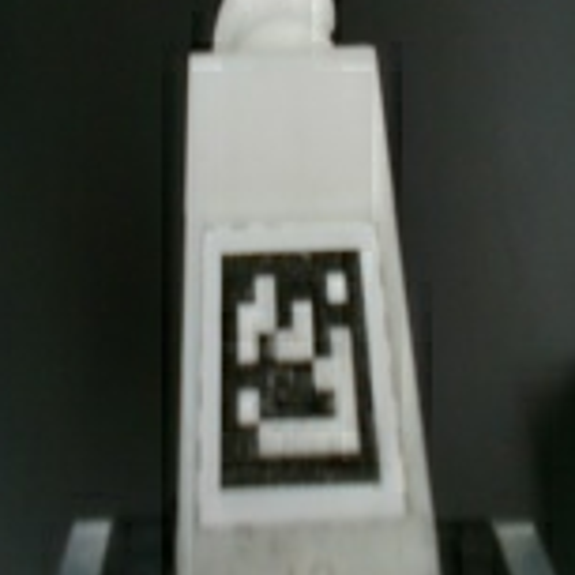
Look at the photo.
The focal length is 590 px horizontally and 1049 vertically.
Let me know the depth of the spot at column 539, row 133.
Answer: 7 in
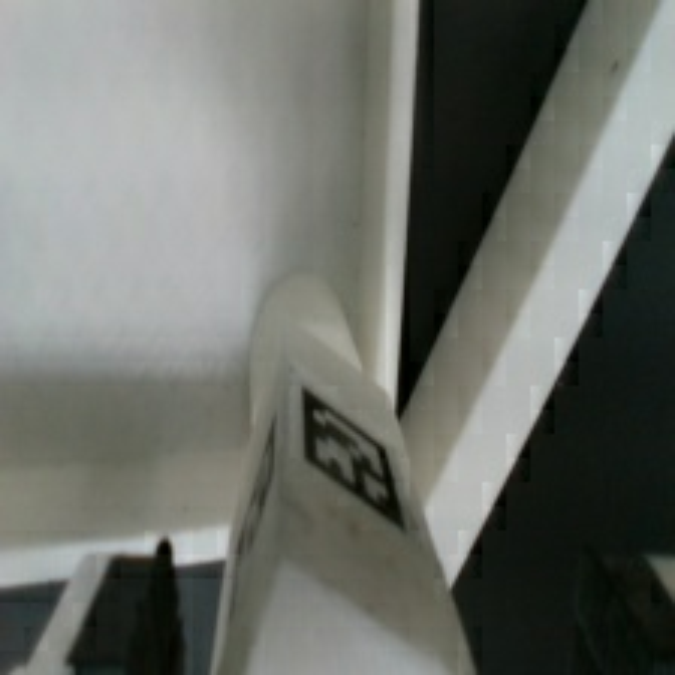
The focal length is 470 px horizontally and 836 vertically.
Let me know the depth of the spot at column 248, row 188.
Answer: 6 in
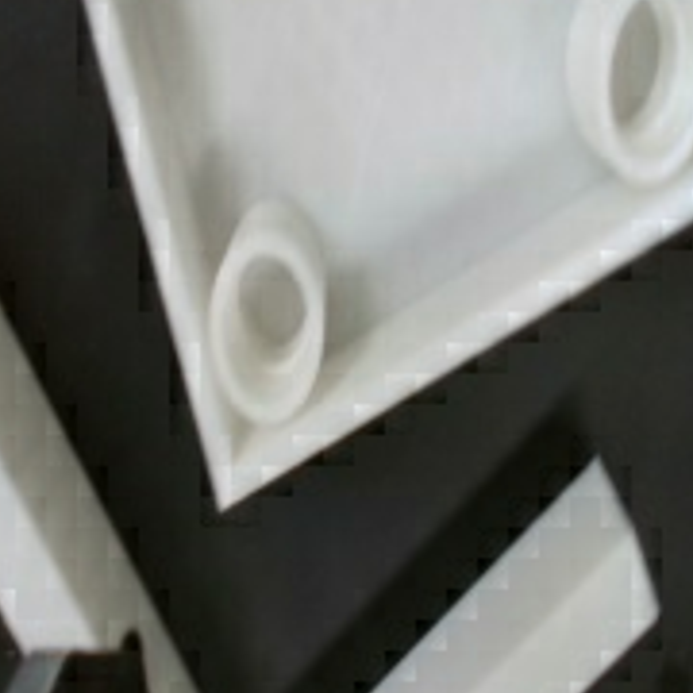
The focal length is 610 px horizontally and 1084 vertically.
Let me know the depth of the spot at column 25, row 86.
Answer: 8 in
